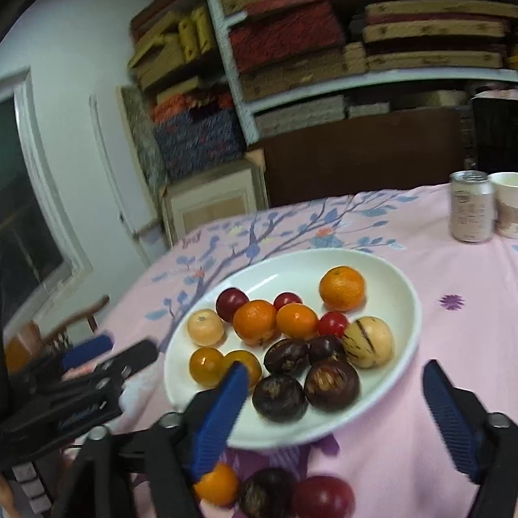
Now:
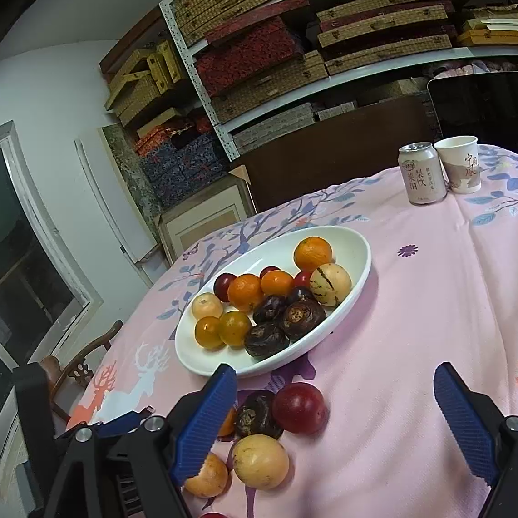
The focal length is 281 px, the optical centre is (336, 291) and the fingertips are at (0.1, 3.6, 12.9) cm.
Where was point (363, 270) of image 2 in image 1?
[410, 331]
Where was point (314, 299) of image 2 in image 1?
[347, 359]
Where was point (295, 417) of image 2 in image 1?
[319, 512]
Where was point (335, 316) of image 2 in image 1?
[376, 396]
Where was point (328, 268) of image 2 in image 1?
[371, 324]
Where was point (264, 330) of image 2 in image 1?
[280, 388]
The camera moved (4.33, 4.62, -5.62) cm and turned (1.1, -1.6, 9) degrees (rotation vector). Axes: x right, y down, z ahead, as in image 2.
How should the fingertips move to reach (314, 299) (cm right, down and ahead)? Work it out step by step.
In image 1: (347, 359)
Lens distortion: small
Without the rotation = (347, 359) rotated by (-1.1, 1.6, -9) degrees = (366, 362)
Parallax in y = 362 − 299 = 63 px
Pixels from centre = 362 − 291 = 71 px
Depth = (focal length × move down − pixels from centre × move ahead) / parallax = (281 × 4.62 − 71 × (-5.62)) / 63 = (1298.22 − (-399.02)) / 63 = 1697.24 / 63 = 26.9 cm
Right of the camera = (x − centre x) × depth / focal length = (314 − 336) × 26.9 / 281 = -2.1 cm
Down from the camera = (y − centre y) × depth / focal length = (299 − 291) × 26.9 / 281 = 0.8 cm
From the fingertips = (right, down, depth) − fingertips = (-2.1, 0.8, 26.9) − (0.1, 3.6, 12.9) = (-2.2, -2.8, 14.0) cm
Between the fingers? no
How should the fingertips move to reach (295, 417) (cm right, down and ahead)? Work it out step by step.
In image 1: (319, 512)
Lens distortion: too large to triangulate
Depth by eye ≈ 17.5 cm
Right of the camera ≈ -2.8 cm
Down from the camera ≈ 8.5 cm
From the fingertips = (right, down, depth) − fingertips = (-2.8, 8.5, 17.5) − (0.1, 3.6, 12.9) = (-2.9, 4.9, 4.6) cm
Between the fingers? no
